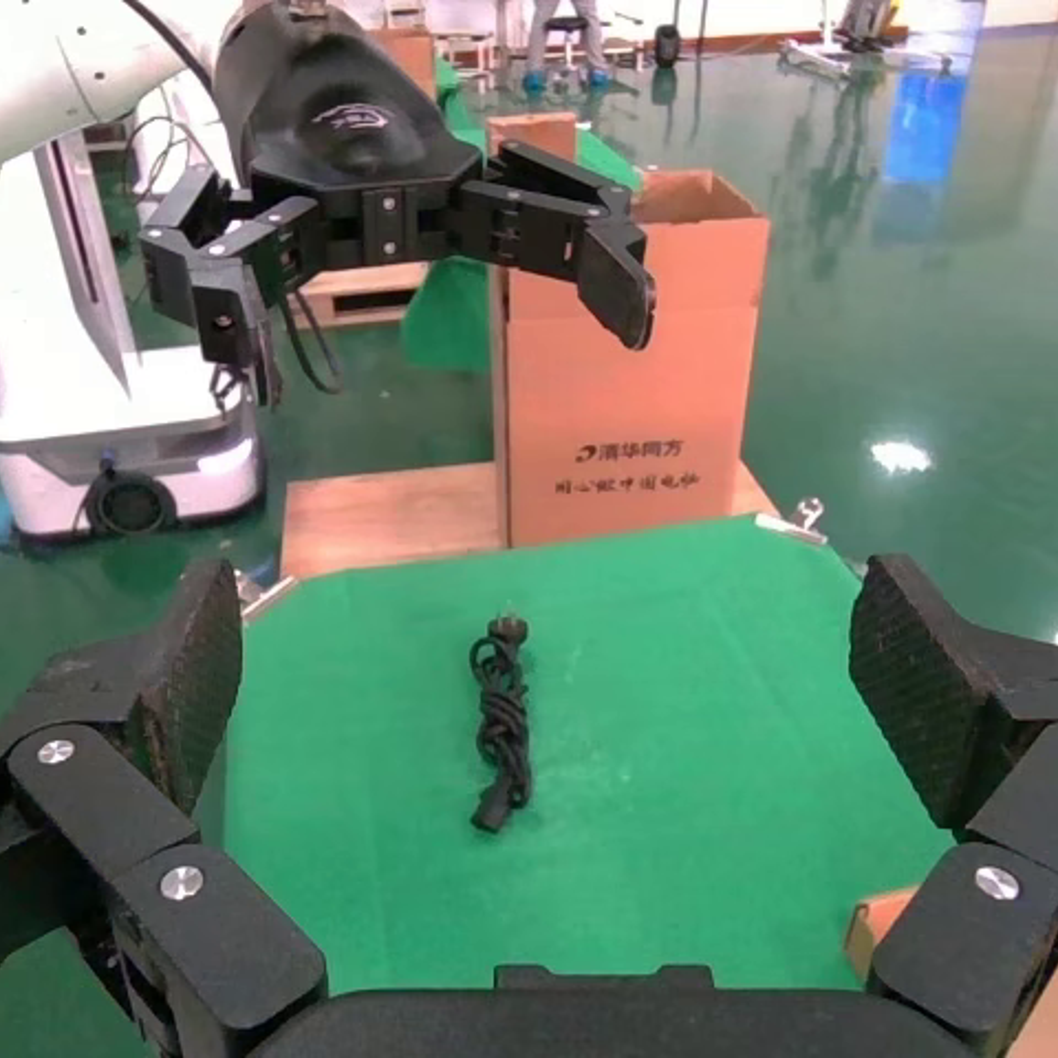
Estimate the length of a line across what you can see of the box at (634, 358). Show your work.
Real size ≈ 39.3 cm
Opposite edges: (503, 355), (750, 361)
Size in the image = √((750 - 503)² + (361 - 355)²) = 247 px
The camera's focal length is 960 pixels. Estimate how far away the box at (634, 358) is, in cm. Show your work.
Distance = focal length · real size / size in the image = 960 · 39.3 / 247 = 152.7 cm
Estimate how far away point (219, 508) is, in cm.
246.7
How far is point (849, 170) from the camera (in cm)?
413.9
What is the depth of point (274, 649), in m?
0.87
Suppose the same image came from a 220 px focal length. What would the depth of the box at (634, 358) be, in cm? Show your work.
Distance = focal length · real size / size in the image = 220 · 39.3 / 247 = 35.0 cm
